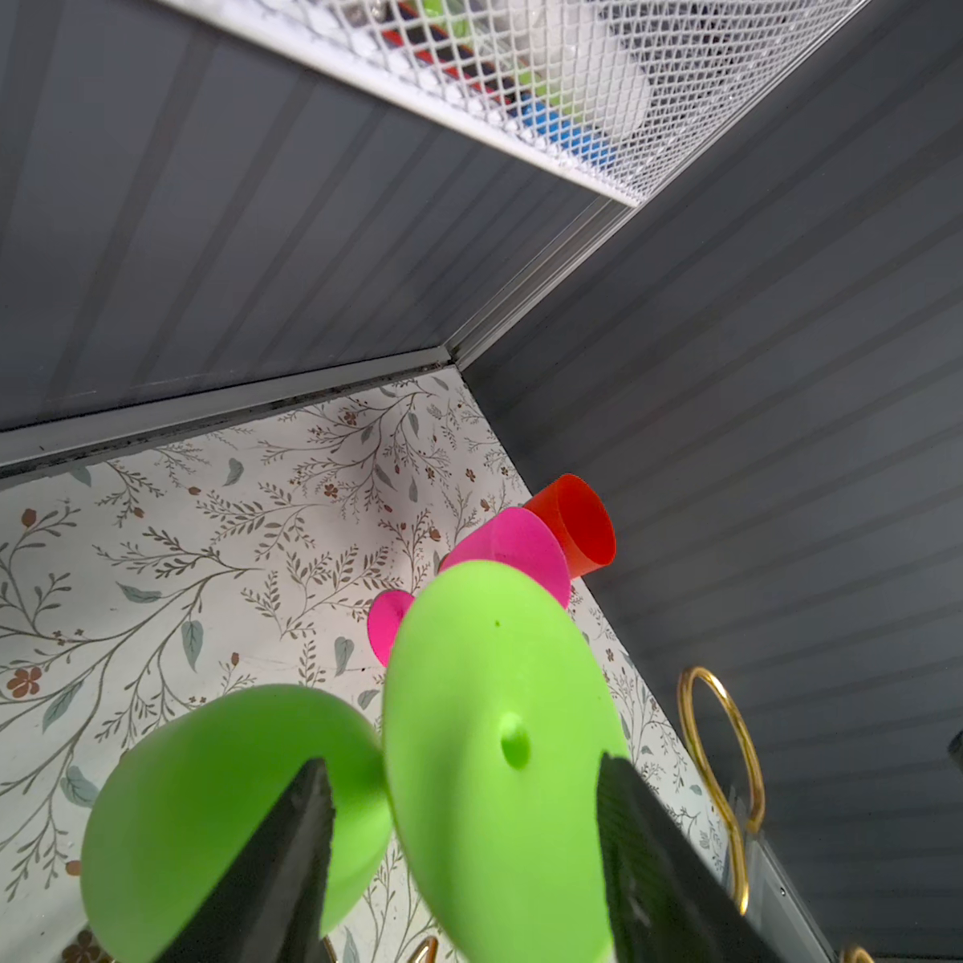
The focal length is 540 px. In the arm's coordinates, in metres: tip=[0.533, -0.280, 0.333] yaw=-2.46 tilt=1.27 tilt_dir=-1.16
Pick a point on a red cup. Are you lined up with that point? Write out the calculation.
Red cup: at (568, 503)
Spot straight below the gripper: (57, 919)
Gap right in the picture ≈ 0.267 m
Gap up in the picture ≈ 0.291 m
Picture right, in the arm's axes = (cos(yaw), sin(yaw)) = (cos(-2.46), sin(-2.46)) = (-0.777, -0.630)
Picture up, in the arm's axes = (-sin(yaw), cos(yaw)) = (0.630, -0.777)
Move = gap right * picture right + gap up * picture up = 0.267 * (-0.777, -0.630) + 0.291 * (0.630, -0.777) = (-0.024, -0.394) m
Goal = tip + move = (0.533, -0.280) + (-0.024, -0.394) = (0.509, -0.674) m
Distance to move = sqrt((-0.024)^2 + (-0.394)^2) = 0.395 m
Lined up (within 0.02 m)? 0.395 >= 0.02, so no
